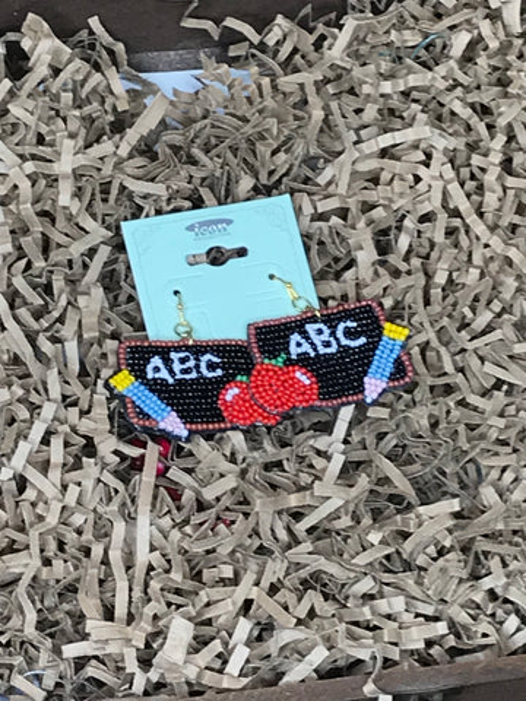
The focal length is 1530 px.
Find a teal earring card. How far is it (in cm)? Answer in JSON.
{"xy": [218, 266], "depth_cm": 49.9}
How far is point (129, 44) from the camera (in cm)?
51.8
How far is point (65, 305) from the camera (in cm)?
48.8
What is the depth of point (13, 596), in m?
0.464
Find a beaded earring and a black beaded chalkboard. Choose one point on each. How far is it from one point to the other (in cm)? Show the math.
Beaded earring: at (186, 383), depth ≈ 48.3 cm
Black beaded chalkboard: at (329, 348), depth ≈ 49.0 cm
Offset in the image plane ≈ 4.7 cm
Depth offset = 49.0 - 48.3 = 0.7 cm
Total distance = sqrt(offset in the image plane^2 + depth offset^2) = sqrt(4.7^2 + 0.7^2) = 4.8 cm
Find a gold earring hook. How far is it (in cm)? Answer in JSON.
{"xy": [295, 297], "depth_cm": 49.8}
